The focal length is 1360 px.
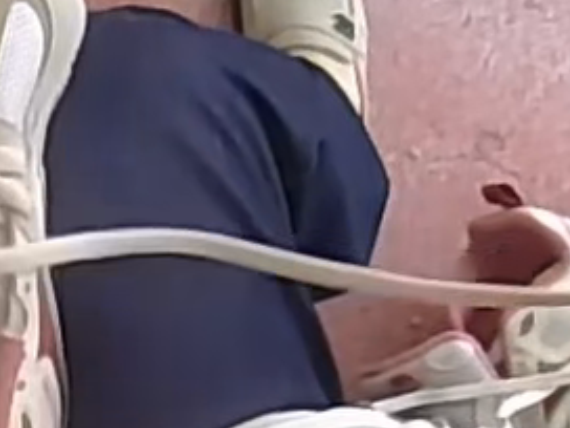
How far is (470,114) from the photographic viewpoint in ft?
3.322

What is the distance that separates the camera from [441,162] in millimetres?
994

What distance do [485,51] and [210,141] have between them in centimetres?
55.8

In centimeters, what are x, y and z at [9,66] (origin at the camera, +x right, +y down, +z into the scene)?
(-9.0, -4.9, 44.3)

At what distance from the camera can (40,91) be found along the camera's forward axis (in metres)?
0.466

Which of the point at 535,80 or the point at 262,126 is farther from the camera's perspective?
the point at 535,80

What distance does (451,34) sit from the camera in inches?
39.98

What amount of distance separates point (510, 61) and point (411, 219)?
15.0 centimetres

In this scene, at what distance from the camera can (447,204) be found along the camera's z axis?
0.978 m

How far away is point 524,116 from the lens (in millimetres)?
1027

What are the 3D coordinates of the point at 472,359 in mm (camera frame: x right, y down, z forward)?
(110, 86, 817)

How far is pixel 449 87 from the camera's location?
3.314 ft

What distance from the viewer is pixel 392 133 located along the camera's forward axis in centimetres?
99.3

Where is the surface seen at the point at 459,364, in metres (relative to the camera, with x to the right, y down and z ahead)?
(0.103, 0.089, 0.821)

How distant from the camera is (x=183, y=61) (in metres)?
0.515

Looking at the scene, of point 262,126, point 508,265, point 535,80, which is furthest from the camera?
point 535,80

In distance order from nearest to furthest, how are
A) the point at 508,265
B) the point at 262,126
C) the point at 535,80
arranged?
the point at 262,126
the point at 508,265
the point at 535,80

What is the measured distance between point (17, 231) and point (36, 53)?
62mm

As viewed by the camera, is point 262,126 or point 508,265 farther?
point 508,265

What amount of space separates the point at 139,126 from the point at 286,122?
0.068m

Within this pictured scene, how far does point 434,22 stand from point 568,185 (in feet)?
0.507

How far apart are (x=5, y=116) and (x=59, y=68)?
0.132ft
